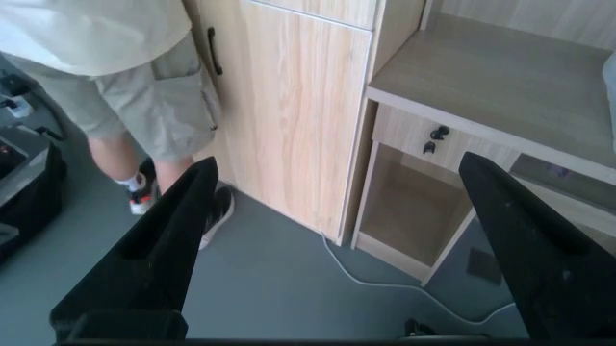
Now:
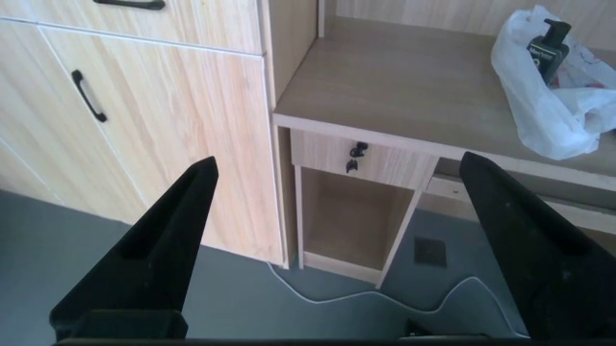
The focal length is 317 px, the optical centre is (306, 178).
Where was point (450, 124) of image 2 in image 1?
[540, 124]
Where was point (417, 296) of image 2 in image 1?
[462, 304]
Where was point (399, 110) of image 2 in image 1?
[489, 103]
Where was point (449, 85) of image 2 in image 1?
[545, 89]
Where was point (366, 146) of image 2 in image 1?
[447, 131]
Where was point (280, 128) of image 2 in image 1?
[370, 101]
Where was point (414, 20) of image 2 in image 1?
[521, 26]
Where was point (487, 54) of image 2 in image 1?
[597, 67]
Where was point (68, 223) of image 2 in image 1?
hidden
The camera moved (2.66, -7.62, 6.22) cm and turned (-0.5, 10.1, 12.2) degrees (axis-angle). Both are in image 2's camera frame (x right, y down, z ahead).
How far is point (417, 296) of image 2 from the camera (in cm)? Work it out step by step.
Match in image 1: (462, 304)
Lens distortion: small
With the camera's turn undone = (462, 304) rotated by (0.5, -10.1, -12.2) degrees = (418, 264)
Disparity in y = 264 - 296 = -32 px
Pixels from centre = 264 - 178 = 86 px
Depth = (focal length * move down - pixels from centre * move ahead) / disparity = (317 * (-7.62) - 86 * 6.22) / (-32) = (-2415.54 - 534.92) / (-32) = -2950.46 / (-32) = 92.2 cm
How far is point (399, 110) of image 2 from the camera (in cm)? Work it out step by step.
Match in image 1: (489, 103)
Lens distortion: small
With the camera's turn undone = (489, 103) rotated by (0.5, -10.1, -12.2) degrees = (403, 77)
Disparity in y = 77 - 110 = -33 px
Pixels from centre = 77 - 178 = -101 px
Depth = (focal length * move down - pixels from centre * move ahead) / disparity = (317 * (-7.62) - (-101) * 6.22) / (-33) = (-2415.54 - (-628.22)) / (-33) = -1787.32 / (-33) = 54.2 cm
